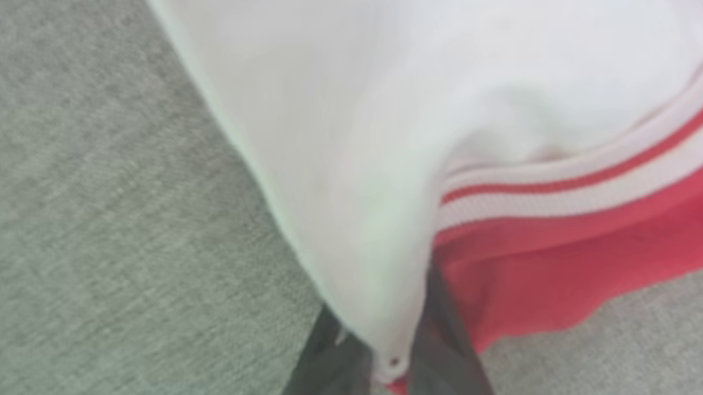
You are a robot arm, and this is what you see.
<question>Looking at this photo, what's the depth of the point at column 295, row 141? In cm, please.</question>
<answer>10 centimeters</answer>
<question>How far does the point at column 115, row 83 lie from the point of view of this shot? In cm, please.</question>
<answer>10 centimeters</answer>
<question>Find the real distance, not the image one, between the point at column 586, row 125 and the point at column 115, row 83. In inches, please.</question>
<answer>3 inches</answer>
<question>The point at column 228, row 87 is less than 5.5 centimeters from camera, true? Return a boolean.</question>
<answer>False</answer>
